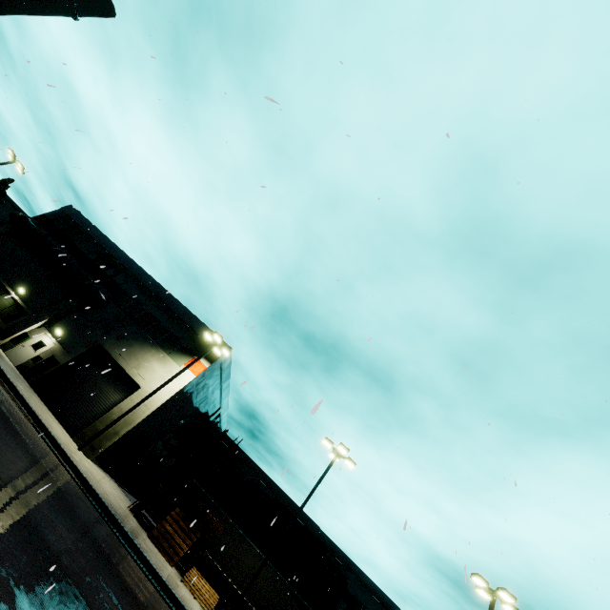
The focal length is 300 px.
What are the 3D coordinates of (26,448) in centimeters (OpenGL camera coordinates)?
(-865, -445, -946)

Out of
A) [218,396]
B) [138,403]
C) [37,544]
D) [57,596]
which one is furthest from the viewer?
[218,396]

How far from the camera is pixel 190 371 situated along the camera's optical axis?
2244 centimetres

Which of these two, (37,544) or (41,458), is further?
(41,458)

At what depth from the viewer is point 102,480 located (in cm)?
1603

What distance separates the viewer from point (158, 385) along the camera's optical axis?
21516 millimetres

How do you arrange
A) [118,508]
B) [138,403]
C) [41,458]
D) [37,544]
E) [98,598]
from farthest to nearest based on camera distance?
[138,403] → [118,508] → [41,458] → [98,598] → [37,544]

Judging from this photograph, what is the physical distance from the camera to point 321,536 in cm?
3603

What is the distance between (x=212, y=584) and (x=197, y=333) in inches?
627

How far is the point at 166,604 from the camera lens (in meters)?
10.3

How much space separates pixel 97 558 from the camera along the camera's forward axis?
7789 mm

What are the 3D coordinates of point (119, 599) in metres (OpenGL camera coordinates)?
(-4.25, -6.77, -7.00)

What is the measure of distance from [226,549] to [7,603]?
2284cm

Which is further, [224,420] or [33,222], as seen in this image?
[224,420]

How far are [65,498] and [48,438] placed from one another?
5240 millimetres

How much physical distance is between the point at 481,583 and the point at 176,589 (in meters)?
16.0

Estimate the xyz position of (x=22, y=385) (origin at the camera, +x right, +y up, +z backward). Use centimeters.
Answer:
(-1501, -428, -1620)

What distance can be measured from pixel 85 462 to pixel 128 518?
3.73m

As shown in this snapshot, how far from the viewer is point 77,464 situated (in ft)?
43.1

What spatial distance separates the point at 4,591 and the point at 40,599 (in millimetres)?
813

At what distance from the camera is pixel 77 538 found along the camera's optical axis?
759 cm

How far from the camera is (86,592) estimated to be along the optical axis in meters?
5.83

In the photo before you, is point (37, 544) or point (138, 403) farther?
point (138, 403)
